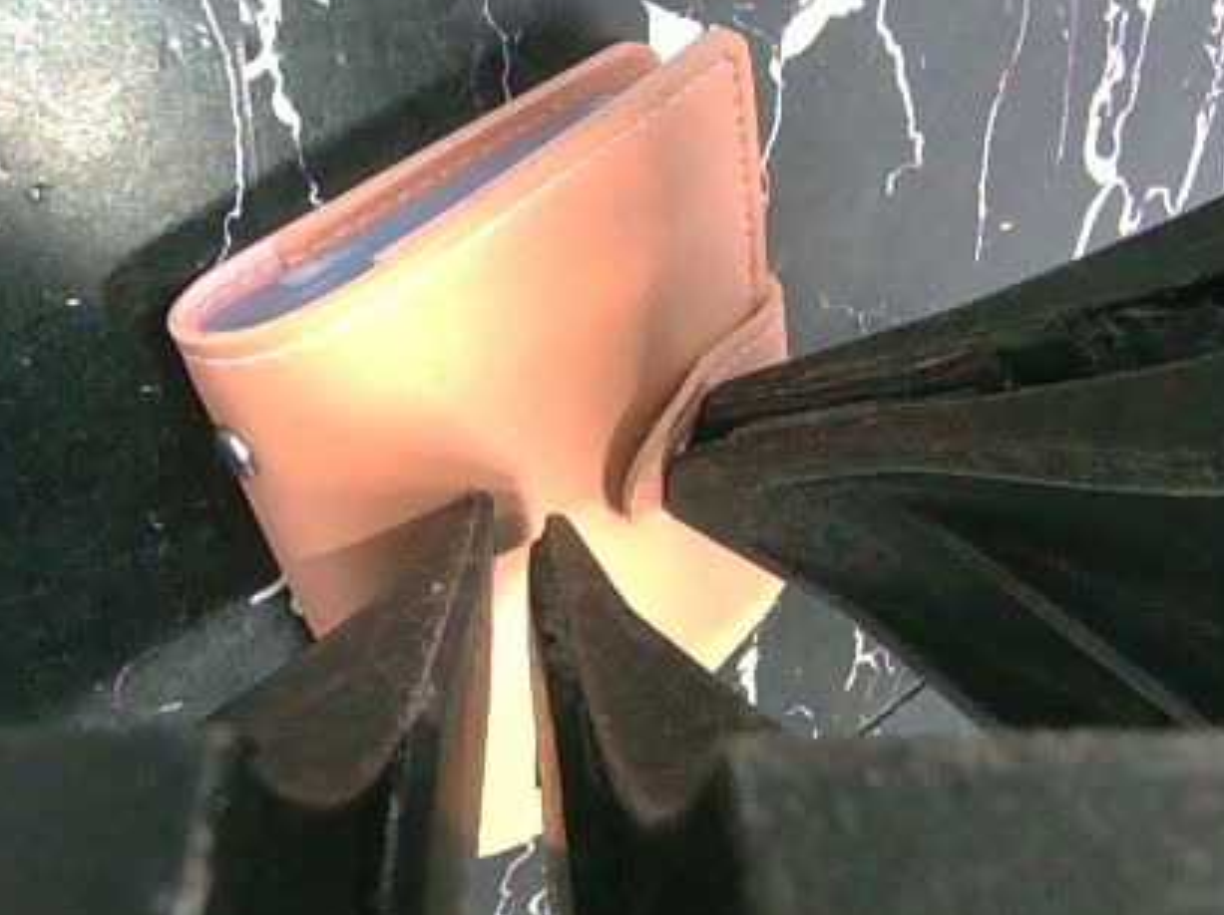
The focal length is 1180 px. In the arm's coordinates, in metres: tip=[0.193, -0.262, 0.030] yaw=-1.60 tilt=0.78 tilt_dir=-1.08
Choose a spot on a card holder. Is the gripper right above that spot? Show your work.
Card holder: at (513, 318)
Spot straight below the gripper: (424, 478)
Error right in the image ≈ 0.000 m
Error up in the image ≈ 0.032 m
Image right, in the arm's axes = (cos(yaw), sin(yaw)) = (cos(-1.60), sin(-1.60)) = (-0.029, -1.000)
Image up, in the arm's axes = (-sin(yaw), cos(yaw)) = (1.000, -0.029)
Move = error right × image right + error up × image up = 0.000 × (-0.029, -1.000) + 0.032 × (1.000, -0.029) = (0.032, -0.001) m
Goal = tip + move = (0.193, -0.262) + (0.032, -0.001) = (0.225, -0.263) m
Distance to move = √(0.032² + (-0.001)²) = 0.032 m
Lined up (within 0.02 m)? 0.032 ≥ 0.02, so no
